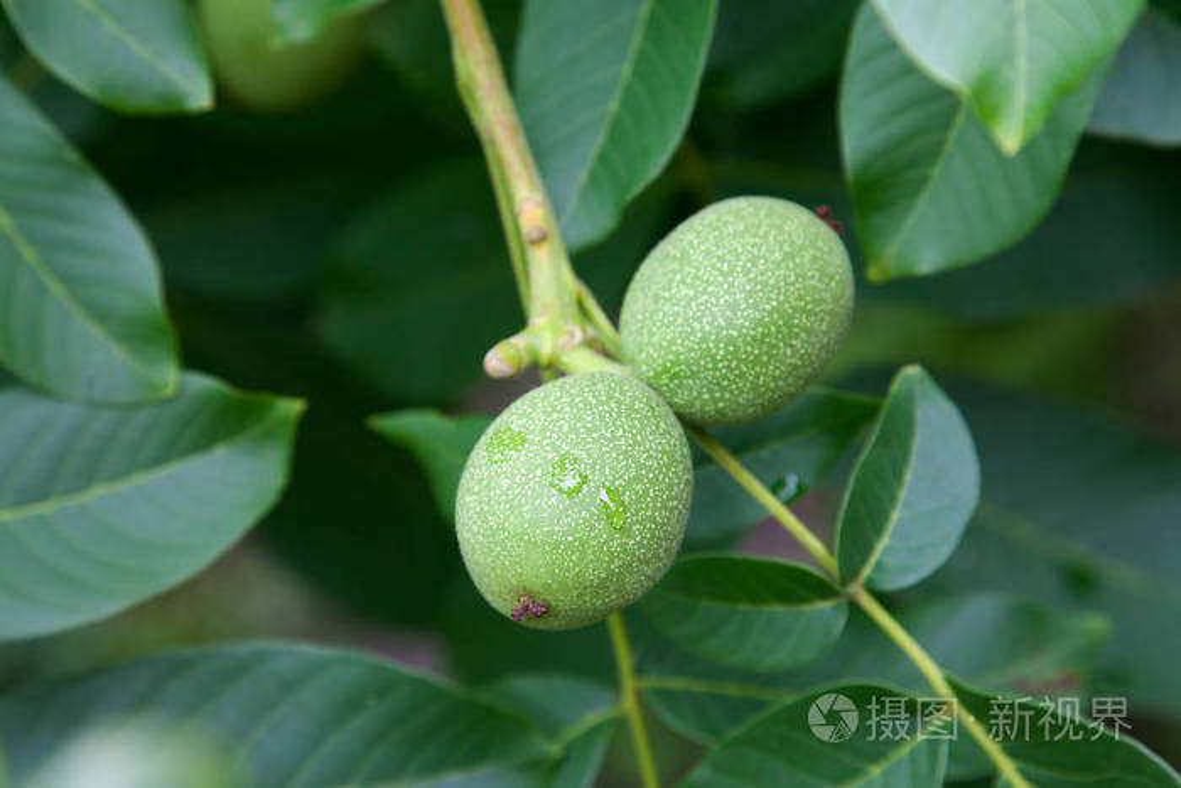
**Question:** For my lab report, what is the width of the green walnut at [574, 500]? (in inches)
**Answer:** 1.8

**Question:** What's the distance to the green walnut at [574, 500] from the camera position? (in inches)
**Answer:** 11.8

